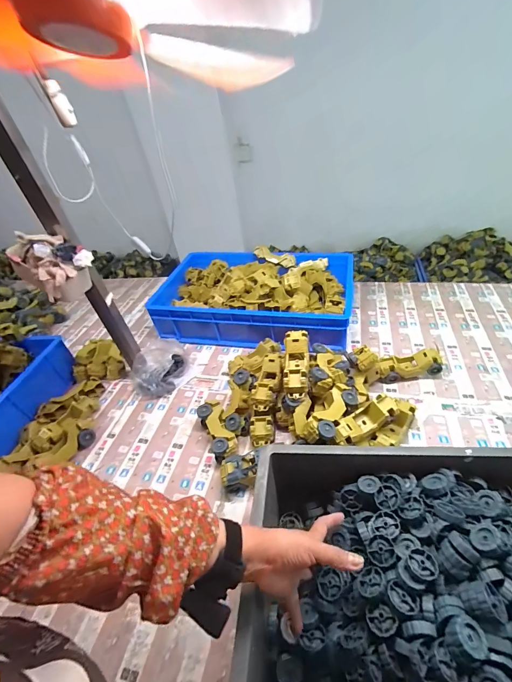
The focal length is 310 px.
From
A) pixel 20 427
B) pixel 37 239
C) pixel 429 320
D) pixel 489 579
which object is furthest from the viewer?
pixel 429 320

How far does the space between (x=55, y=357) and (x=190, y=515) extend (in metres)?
0.84

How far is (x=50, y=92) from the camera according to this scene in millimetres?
544

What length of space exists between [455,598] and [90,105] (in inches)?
38.36

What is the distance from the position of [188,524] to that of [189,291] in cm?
88.5

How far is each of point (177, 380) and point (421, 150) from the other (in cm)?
182.6

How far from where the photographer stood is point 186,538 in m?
0.33

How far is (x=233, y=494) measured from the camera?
2.195ft

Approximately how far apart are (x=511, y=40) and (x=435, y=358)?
53.27 inches

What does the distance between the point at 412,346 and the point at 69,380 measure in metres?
1.08

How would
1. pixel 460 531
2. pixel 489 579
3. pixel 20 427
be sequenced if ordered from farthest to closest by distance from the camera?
pixel 20 427, pixel 460 531, pixel 489 579

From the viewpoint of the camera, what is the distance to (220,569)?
348 mm

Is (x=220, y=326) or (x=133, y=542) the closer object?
(x=133, y=542)

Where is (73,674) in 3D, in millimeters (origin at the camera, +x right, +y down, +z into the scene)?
(-154, 287, 276)

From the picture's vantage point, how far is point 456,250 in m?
1.84

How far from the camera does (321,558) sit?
1.207 feet

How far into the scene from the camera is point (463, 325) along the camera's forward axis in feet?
3.14

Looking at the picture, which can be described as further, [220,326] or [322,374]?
[220,326]

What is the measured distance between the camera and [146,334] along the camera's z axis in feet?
3.85

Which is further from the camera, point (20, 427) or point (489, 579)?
point (20, 427)

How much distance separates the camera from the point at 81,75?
515 mm

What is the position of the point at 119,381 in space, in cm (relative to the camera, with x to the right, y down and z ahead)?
(-41.4, 13.0, 99.9)

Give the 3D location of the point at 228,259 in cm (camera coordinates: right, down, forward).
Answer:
(-9.8, -32.4, 126.5)
